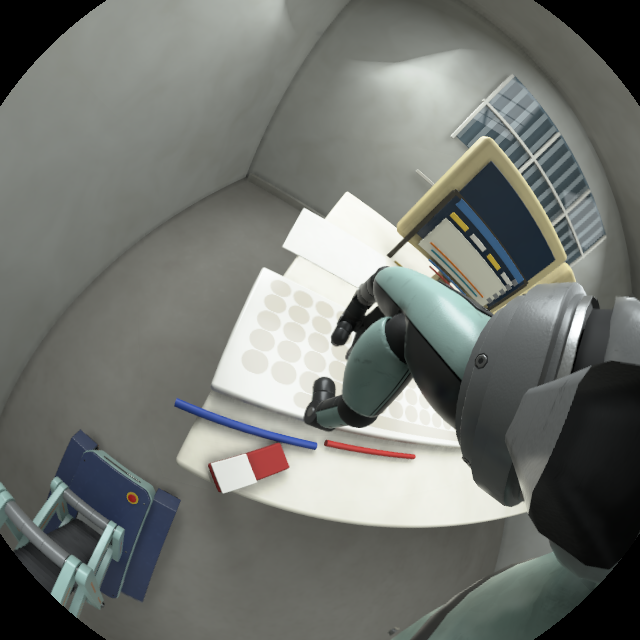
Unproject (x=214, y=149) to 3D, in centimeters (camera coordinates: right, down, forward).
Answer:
(-75.8, -122.5, 122.9)

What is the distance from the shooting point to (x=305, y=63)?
1058 millimetres

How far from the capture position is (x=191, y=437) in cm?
30.1

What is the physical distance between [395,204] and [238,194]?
1439mm

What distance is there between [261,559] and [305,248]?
1.365 m

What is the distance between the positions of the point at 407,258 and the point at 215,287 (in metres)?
1.076

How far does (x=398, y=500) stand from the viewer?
0.405 m

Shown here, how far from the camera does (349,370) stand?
100 mm

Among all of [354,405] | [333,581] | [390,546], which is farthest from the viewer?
[390,546]

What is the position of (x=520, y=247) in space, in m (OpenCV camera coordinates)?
(0.806, -0.291, 0.653)

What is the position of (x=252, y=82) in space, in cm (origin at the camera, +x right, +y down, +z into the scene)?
(-45.2, -158.9, 91.5)

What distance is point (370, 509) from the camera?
0.368 m

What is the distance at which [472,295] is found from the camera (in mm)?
893

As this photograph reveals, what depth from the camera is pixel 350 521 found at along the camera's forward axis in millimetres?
339

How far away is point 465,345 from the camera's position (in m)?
0.056

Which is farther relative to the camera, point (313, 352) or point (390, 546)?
point (390, 546)

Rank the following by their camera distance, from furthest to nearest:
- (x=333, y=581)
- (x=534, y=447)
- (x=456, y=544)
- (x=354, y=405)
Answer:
(x=456, y=544) → (x=333, y=581) → (x=354, y=405) → (x=534, y=447)

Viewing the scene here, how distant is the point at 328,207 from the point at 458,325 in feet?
7.542

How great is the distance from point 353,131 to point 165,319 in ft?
6.439

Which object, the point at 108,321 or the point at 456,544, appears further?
the point at 456,544

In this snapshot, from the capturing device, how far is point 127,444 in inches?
26.00

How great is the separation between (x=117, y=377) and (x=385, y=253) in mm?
1348

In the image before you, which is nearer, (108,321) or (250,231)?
(108,321)
